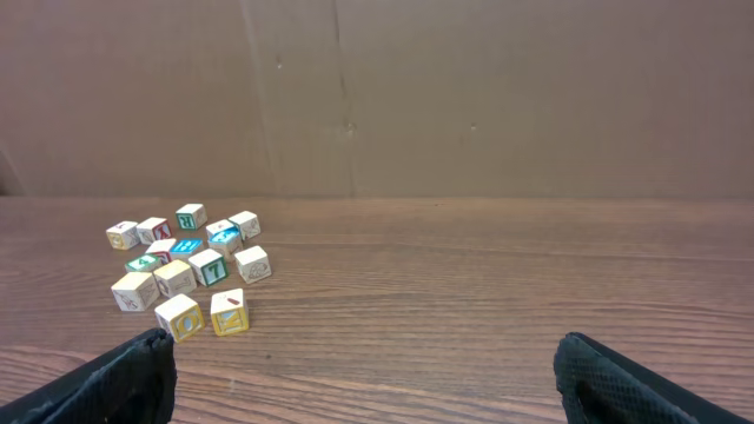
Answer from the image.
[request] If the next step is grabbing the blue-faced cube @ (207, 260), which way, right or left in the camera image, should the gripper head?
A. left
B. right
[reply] A
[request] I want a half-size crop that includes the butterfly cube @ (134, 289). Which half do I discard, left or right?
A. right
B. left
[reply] A
